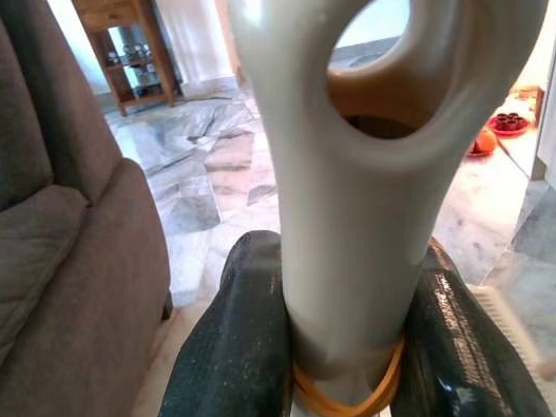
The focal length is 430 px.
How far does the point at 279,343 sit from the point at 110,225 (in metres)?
0.86

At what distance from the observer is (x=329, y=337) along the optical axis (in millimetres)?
65

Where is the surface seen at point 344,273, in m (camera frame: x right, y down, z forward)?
(0.009, 0.009, 0.058)

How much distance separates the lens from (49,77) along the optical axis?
0.84m

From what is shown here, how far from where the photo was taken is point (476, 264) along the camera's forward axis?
44.11 inches

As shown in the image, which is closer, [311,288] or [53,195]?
[311,288]

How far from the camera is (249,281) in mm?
71

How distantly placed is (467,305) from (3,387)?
24.66 inches

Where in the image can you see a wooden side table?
[120, 23]

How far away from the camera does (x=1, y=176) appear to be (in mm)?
801

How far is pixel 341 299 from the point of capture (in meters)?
0.06

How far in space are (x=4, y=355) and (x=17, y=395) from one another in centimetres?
5.3

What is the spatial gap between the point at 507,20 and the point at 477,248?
123.6 cm

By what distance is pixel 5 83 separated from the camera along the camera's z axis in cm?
79.5

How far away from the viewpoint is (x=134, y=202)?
94.4 centimetres

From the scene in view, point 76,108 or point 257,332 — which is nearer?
point 257,332

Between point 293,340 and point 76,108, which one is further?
point 76,108

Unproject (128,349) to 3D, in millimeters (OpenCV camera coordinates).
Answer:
(-290, 275, 845)
